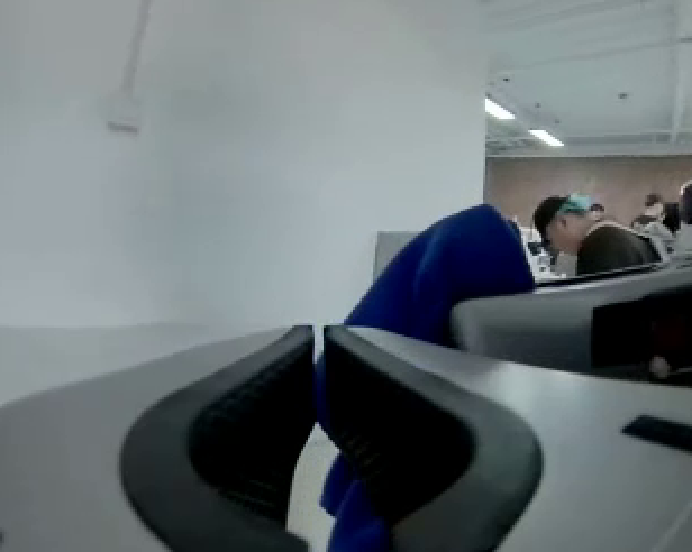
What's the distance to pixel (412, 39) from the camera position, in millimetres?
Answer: ~1223 mm.
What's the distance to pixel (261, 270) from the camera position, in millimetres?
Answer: ~1045 mm.
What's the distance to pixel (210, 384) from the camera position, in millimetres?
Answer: ~81 mm.
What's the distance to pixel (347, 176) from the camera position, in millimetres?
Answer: ~1167 mm.
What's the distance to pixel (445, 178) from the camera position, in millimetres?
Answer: ~1554 mm.
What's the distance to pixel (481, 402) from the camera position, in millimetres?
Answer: ~77 mm.
